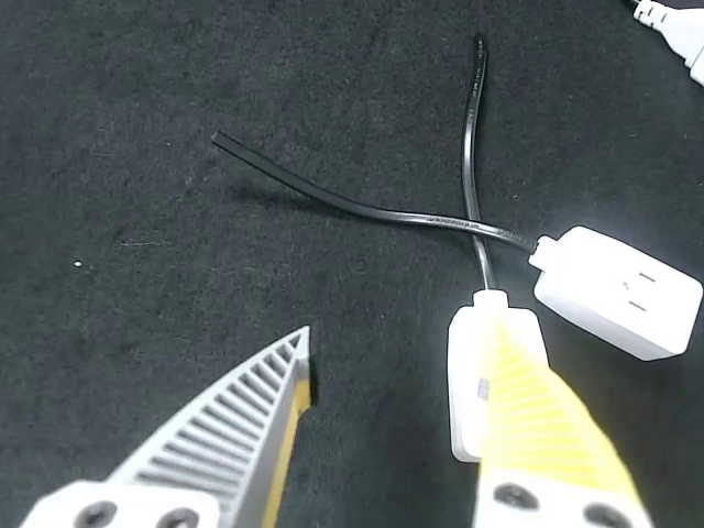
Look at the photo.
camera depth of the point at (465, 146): 207 mm.
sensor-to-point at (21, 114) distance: 210 mm.
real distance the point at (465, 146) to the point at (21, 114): 186 mm.
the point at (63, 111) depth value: 211 mm.
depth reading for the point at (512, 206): 203 mm.
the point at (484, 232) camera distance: 189 mm.
